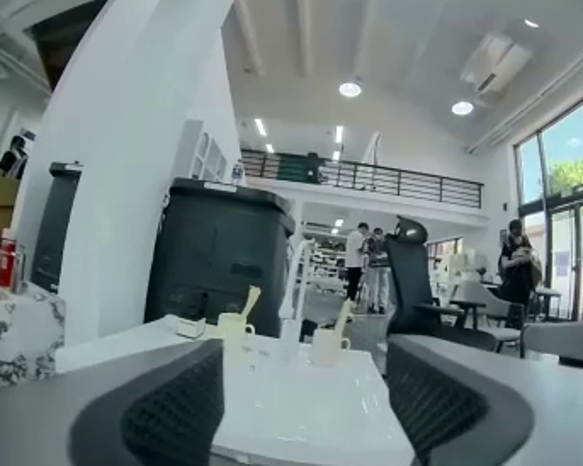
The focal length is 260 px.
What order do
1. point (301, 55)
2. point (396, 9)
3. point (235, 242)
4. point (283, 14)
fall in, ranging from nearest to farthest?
point (235, 242) < point (396, 9) < point (283, 14) < point (301, 55)

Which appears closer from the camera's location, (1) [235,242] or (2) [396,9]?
(1) [235,242]

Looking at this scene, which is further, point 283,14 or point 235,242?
point 283,14

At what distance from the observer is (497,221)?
544.9 centimetres

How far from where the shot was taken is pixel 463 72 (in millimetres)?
4266

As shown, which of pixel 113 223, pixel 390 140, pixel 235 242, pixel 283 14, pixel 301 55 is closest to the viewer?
pixel 113 223

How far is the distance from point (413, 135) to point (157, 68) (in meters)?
6.763

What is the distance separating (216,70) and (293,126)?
3982 mm

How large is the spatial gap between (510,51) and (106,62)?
20.510 ft

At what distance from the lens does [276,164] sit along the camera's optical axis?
21.290ft

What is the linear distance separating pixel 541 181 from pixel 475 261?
248.3 centimetres

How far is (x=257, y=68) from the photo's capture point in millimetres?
5884

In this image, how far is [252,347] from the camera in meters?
0.766

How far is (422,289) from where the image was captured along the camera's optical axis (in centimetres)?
146.4

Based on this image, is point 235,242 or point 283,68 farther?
point 283,68

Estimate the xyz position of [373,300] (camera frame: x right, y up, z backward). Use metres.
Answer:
(1.465, -1.236, -4.458)

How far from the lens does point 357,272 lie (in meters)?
4.835

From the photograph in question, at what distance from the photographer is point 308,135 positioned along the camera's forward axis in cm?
645.4

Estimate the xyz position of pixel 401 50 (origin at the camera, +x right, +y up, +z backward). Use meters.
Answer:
(2.352, 3.965, -4.481)

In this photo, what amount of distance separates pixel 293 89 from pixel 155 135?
20.677ft

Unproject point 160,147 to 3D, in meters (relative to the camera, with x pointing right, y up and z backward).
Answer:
(-0.489, 0.312, -0.874)

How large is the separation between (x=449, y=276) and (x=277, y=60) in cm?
704.4

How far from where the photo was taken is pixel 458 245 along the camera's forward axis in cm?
629.5
